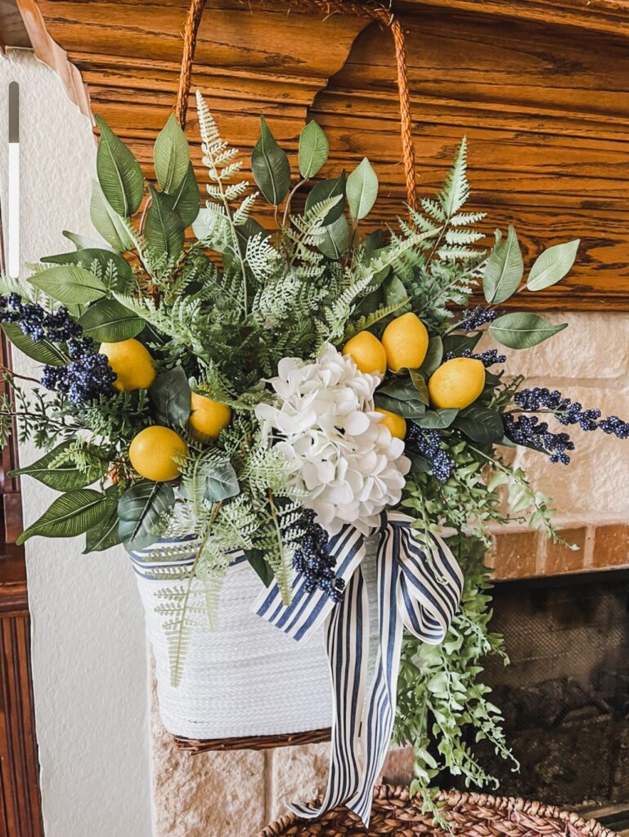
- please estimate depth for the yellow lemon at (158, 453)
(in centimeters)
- The depth is 91.3 centimeters.
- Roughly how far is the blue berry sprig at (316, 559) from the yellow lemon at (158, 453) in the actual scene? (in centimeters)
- Approximately 20.9 centimeters.
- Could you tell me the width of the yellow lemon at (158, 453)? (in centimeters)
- Roughly 6.0 centimeters.
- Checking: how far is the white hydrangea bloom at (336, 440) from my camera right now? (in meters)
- It's roughly 0.927 meters from the lens.
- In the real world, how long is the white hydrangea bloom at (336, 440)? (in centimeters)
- It's 20.1 centimeters long.
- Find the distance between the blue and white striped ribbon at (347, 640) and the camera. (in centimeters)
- It's roughly 104.6 centimeters from the lens.
